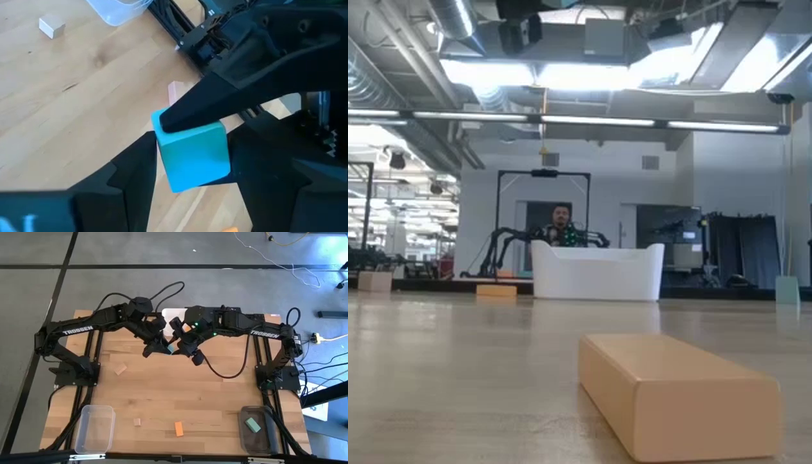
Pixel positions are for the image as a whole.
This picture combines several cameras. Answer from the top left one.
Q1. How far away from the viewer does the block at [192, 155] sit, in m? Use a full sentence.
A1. Relative to the camera, the block at [192, 155] sits at a depth of 0.10 m.

